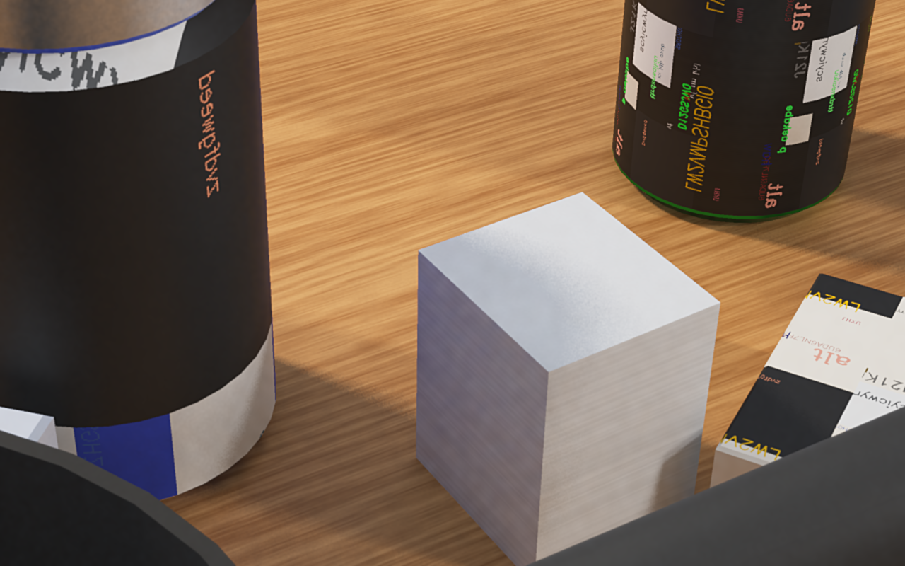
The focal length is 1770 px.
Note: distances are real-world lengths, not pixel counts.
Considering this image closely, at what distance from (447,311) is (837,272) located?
142 millimetres

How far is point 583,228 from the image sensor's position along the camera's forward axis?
1.234 feet

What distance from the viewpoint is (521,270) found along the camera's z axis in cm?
36.3

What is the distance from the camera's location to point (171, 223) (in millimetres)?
343

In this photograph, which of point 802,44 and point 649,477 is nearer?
point 649,477

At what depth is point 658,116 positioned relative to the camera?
47.0cm

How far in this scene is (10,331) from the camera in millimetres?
352

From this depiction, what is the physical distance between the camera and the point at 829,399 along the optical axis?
379 mm

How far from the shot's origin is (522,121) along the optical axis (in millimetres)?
523

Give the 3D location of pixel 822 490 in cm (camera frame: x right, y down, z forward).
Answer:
(5.0, 2.8, 23.8)

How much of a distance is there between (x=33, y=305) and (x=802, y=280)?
208 millimetres

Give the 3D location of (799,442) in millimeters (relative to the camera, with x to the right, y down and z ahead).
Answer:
(72, 33, 367)

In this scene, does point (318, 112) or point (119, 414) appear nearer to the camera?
point (119, 414)

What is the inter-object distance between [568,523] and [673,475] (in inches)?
1.09

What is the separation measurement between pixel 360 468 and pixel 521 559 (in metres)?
0.047

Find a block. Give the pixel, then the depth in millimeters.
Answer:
(559, 376), 339 millimeters

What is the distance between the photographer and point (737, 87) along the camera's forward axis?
0.453 m

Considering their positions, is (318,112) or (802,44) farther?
(318,112)
